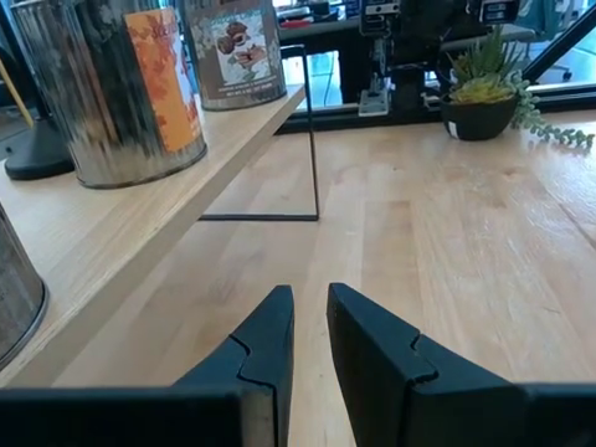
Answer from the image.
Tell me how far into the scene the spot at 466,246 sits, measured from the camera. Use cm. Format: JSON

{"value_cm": 37.1}

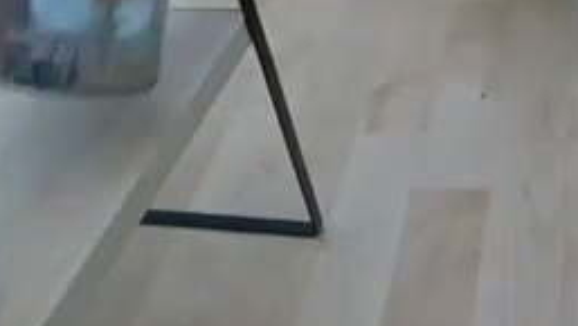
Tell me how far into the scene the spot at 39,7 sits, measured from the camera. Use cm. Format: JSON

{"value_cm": 27.2}

